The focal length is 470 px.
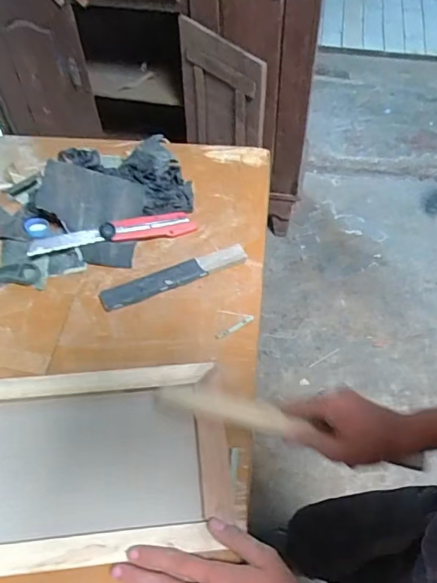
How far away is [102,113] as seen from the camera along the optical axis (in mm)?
1647

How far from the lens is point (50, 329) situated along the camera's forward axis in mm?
603

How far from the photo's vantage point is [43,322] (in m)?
0.610

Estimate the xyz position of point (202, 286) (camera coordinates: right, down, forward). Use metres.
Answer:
(-0.021, -0.003, 0.642)

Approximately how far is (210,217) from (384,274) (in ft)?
3.839

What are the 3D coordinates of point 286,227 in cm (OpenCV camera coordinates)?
(26.9, -23.8, 186.8)

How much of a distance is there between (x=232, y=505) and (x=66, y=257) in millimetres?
402

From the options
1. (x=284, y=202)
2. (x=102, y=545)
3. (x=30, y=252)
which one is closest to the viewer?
(x=102, y=545)

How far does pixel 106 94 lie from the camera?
61.33 inches

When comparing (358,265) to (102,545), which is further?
(358,265)

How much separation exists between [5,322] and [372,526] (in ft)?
1.743

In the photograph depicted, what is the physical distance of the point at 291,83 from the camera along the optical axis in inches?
55.08

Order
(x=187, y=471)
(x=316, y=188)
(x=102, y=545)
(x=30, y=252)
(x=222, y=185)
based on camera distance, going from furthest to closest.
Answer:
1. (x=316, y=188)
2. (x=222, y=185)
3. (x=30, y=252)
4. (x=187, y=471)
5. (x=102, y=545)

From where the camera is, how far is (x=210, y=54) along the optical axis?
1263 mm

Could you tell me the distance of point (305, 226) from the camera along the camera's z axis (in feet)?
6.216

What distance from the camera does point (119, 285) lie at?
640 mm

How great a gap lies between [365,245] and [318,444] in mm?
1468

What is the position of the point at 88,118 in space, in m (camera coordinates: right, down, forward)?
(-0.423, -0.555, 1.668)

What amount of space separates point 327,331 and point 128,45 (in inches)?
43.41

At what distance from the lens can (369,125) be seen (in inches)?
88.21

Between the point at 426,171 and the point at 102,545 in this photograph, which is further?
the point at 426,171

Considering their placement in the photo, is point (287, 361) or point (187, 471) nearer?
point (187, 471)

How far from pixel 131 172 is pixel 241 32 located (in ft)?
2.531
